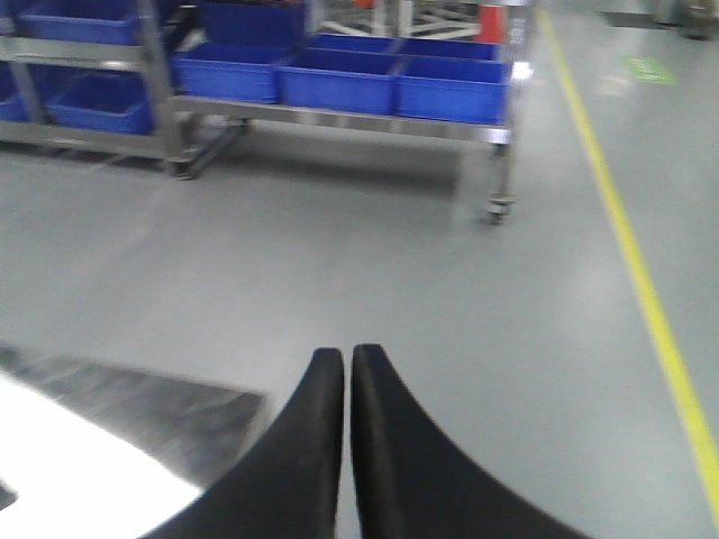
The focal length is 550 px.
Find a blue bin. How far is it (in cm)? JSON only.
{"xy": [440, 89], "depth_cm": 208.4}
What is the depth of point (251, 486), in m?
0.069
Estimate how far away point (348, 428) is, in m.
0.130
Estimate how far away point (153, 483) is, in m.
0.396
